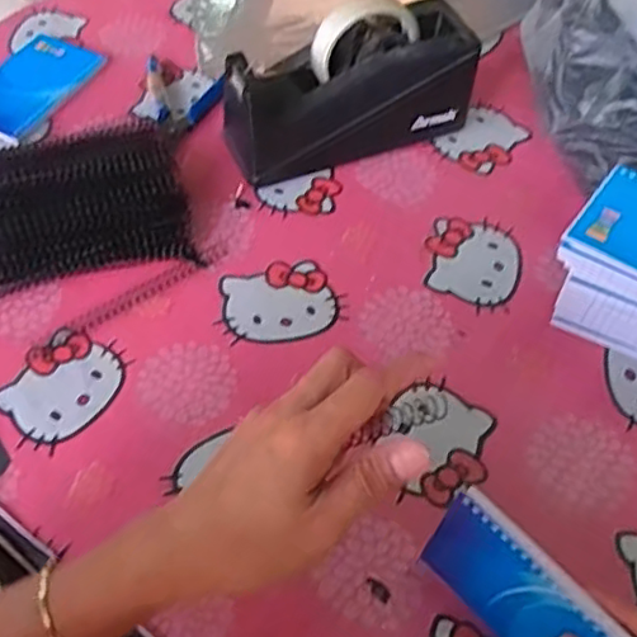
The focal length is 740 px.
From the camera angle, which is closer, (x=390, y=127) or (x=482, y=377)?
(x=482, y=377)

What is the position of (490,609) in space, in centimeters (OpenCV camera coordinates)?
(9.6, 16.3, 42.1)

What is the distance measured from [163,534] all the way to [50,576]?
0.06 metres

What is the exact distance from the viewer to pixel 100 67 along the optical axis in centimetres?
71.2

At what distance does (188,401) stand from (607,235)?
0.30 metres

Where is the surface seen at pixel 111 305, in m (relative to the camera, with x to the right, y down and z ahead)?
(-0.152, -0.010, 0.545)

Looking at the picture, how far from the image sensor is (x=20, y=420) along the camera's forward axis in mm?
492

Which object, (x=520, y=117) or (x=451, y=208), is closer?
(x=451, y=208)

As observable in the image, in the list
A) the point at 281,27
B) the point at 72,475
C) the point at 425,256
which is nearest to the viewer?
the point at 72,475

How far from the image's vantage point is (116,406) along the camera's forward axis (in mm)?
502

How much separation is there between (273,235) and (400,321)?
5.05 inches

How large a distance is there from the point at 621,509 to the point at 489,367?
0.12m

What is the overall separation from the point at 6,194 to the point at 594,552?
0.47 meters

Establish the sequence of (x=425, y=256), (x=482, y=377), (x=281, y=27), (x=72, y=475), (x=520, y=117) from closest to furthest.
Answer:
(x=72, y=475)
(x=482, y=377)
(x=425, y=256)
(x=520, y=117)
(x=281, y=27)

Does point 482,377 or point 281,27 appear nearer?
point 482,377

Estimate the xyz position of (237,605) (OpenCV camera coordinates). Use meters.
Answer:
(-0.046, 0.164, 0.427)

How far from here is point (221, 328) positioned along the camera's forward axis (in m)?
0.54

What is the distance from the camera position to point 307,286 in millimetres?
562

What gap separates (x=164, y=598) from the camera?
32.9cm

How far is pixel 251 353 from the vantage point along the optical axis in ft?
1.74

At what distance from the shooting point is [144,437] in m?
0.49

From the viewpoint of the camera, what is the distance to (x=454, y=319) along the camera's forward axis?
0.55m

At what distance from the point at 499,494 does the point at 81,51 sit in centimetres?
56.7
